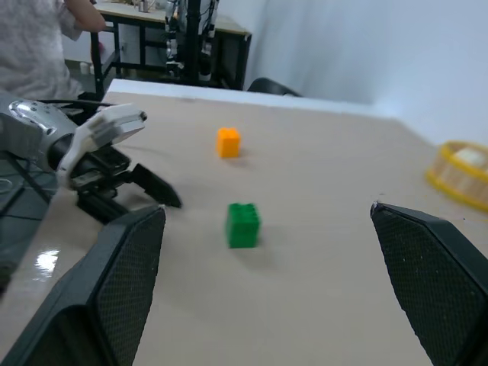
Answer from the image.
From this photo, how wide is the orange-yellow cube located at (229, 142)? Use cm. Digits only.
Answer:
3.6
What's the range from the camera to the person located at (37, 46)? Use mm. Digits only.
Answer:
988
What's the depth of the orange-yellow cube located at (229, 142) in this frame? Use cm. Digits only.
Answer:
47.0
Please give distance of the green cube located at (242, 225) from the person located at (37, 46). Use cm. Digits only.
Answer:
109.3
